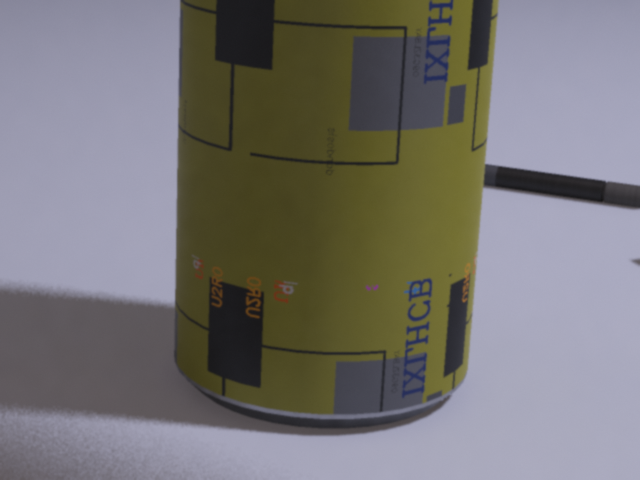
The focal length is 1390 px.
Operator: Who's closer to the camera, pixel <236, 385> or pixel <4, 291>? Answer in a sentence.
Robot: Of pixel <236, 385> and pixel <4, 291>, the camera is closer to pixel <236, 385>.
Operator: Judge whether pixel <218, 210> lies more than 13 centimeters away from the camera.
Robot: yes
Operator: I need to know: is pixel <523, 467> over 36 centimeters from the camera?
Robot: no
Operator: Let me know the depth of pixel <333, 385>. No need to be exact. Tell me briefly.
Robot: The distance from the camera to pixel <333, 385> is 28 centimeters.
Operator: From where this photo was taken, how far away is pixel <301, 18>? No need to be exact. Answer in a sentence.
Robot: As far as I can tell, pixel <301, 18> is 26 centimeters from the camera.
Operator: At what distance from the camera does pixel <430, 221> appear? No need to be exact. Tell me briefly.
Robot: The camera is separated from pixel <430, 221> by 28 centimeters.
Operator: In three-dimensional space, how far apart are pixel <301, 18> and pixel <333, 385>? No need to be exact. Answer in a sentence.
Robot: Pixel <333, 385> lies at a distance from pixel <301, 18> of about 7 centimeters.
